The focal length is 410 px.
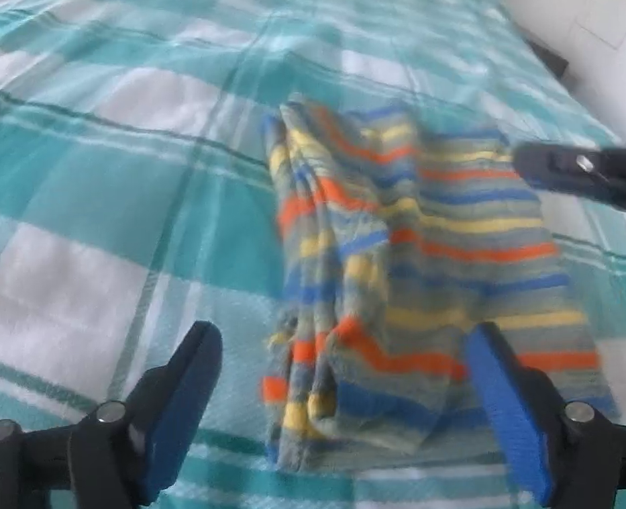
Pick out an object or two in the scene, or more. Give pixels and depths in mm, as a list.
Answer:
- bed [33, 151]: 201 mm
- striped knit garment [415, 285]: 205 mm

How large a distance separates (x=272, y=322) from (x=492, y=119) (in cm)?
36.0

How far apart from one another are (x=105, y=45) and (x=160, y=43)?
0.176 ft

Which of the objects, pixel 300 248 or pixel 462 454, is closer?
pixel 462 454

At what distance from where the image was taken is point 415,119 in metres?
0.348

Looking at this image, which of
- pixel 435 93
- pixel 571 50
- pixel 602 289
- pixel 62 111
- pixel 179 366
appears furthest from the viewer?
pixel 571 50

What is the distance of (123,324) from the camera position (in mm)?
164

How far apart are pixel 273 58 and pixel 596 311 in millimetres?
348

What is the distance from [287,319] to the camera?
183 millimetres

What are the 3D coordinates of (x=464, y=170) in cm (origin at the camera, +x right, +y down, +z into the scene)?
(11.5, -6.2, 29.4)

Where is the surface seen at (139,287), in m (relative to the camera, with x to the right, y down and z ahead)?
(-0.079, 0.016, 0.177)

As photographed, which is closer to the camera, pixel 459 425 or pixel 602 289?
pixel 459 425

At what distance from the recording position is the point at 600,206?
357 millimetres

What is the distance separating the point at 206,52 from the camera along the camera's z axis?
335 millimetres

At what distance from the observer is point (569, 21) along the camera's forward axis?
59.00 inches

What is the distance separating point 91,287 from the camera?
0.549 feet

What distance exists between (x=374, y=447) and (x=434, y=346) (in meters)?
0.059

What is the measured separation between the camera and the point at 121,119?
24.2 cm
